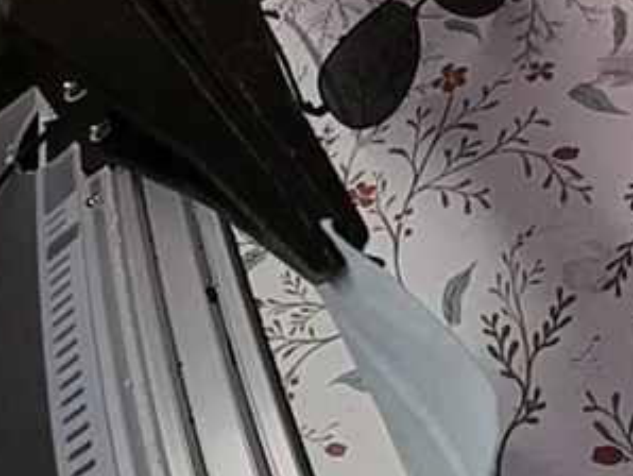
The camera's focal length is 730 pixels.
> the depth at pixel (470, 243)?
~29.4cm.
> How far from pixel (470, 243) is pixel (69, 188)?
~29.1cm.
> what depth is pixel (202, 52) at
~12.8cm.
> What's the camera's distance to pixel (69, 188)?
~46.9cm.
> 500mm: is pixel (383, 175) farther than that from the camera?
No.
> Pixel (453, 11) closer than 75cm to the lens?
Yes.
